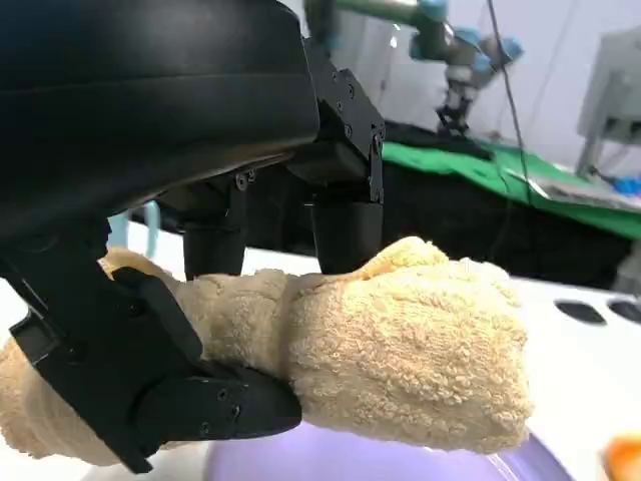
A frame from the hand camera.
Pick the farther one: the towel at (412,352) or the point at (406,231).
The point at (406,231).

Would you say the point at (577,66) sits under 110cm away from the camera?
No.

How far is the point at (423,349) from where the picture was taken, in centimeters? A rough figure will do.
10cm.

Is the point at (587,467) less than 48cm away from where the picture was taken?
Yes.

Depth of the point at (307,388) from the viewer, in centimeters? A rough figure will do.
11cm.

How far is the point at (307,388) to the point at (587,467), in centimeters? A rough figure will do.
26cm.

